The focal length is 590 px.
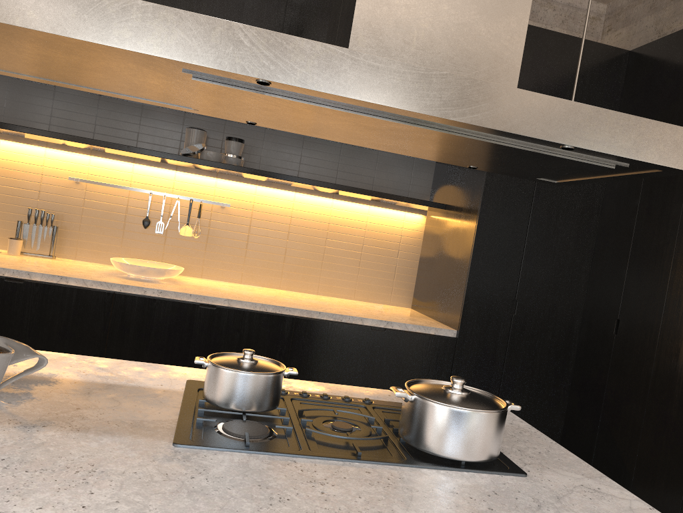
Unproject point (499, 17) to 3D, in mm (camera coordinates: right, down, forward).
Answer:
(335, -508, 1257)

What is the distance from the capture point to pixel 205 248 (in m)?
4.56

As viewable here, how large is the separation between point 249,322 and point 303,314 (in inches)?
13.5

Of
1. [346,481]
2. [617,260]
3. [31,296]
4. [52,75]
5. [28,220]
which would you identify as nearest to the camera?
[346,481]

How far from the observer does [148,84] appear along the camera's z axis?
1.33 m

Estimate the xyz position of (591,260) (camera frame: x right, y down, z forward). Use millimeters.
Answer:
(1728, 25, 4091)

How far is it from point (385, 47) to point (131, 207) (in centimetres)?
363

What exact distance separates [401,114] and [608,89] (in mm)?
3410

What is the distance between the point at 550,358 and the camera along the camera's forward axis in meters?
4.08

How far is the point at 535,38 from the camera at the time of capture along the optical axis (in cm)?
391

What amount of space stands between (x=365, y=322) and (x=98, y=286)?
1646mm

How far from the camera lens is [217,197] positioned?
179 inches

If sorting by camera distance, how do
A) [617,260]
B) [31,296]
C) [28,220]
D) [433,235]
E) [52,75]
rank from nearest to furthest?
[52,75]
[31,296]
[617,260]
[28,220]
[433,235]

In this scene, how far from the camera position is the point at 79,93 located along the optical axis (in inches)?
170

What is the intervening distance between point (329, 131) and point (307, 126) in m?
0.06

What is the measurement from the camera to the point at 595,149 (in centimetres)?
124

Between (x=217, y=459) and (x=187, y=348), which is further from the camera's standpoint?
(x=187, y=348)

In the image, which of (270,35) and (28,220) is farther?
(28,220)

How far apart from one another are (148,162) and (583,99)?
3.14 meters

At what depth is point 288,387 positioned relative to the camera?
1.83 m

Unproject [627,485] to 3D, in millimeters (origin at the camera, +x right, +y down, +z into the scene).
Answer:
(1666, 1332, 3449)

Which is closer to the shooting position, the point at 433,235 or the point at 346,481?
the point at 346,481

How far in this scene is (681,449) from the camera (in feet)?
10.2
